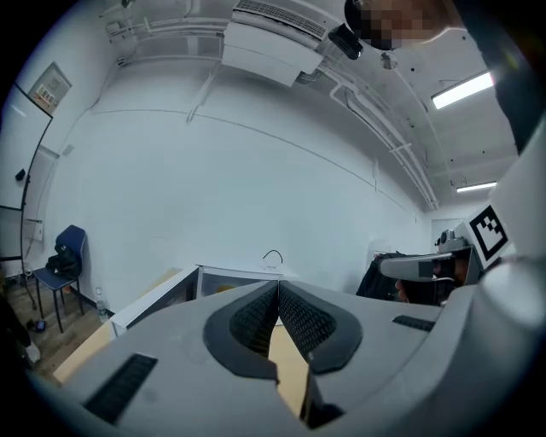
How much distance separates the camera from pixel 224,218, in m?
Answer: 0.933 meters, roughly.
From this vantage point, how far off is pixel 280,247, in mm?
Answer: The camera is 1072 millimeters from pixel 280,247.
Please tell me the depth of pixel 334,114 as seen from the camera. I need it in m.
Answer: 1.439 meters or so.
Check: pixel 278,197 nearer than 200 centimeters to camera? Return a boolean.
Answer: True
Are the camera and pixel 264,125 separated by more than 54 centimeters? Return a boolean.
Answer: True
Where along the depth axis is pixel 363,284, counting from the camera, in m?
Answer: Pixel 363,284 sits about 0.706 meters away.
